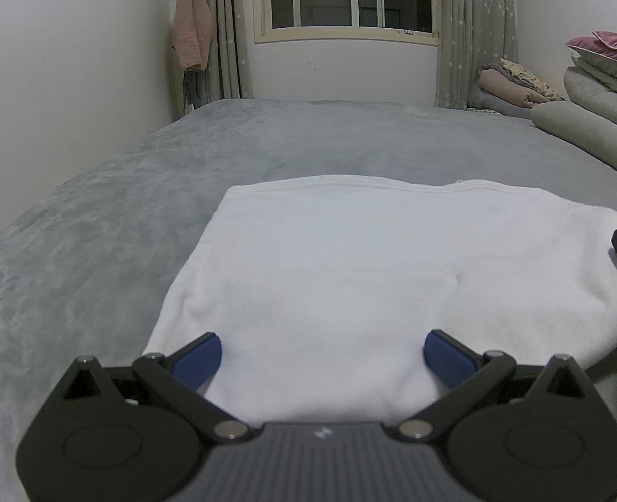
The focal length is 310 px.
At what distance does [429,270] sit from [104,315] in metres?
0.214

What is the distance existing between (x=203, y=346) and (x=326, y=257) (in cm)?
9.8

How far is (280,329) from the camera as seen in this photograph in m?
0.147

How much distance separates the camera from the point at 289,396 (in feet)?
0.388

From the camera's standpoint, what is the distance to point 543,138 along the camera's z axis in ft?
2.468

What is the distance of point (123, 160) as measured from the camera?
1.772ft

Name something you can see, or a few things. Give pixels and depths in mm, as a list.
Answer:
- grey bed [106, 234]: 269 mm
- white garment [358, 276]: 178 mm

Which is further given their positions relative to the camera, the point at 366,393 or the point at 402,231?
the point at 402,231

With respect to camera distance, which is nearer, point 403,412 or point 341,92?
point 403,412

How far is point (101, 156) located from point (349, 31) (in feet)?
6.231

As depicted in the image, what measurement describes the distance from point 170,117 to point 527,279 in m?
2.453

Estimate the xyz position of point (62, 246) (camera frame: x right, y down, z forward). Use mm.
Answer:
(-256, -8, 252)

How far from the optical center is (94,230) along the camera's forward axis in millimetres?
276

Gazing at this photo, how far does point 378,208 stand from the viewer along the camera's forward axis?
248 millimetres

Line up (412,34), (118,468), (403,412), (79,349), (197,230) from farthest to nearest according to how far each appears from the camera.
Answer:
(412,34), (197,230), (79,349), (403,412), (118,468)

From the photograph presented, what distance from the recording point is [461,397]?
0.066m

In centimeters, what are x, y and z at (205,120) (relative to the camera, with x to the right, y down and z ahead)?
(-33.1, -41.3, 89.8)

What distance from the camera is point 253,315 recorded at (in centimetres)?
15.5
